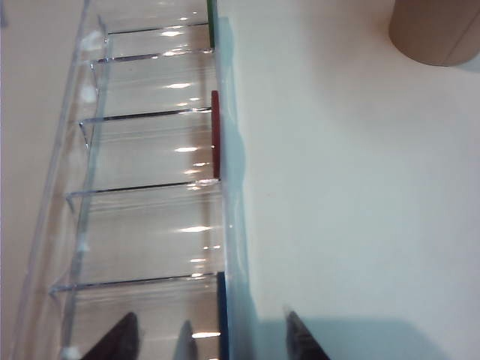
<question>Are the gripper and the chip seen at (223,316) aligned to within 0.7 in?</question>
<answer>no</answer>
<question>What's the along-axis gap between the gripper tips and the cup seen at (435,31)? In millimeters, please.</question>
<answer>around 133 mm</answer>
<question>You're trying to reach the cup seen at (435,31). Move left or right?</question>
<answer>right</answer>
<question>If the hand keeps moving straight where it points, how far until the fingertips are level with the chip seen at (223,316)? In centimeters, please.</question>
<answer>around 2.7 cm</answer>
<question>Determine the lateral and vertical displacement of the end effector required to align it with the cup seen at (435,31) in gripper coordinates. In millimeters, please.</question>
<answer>106 mm right, then 54 mm up</answer>
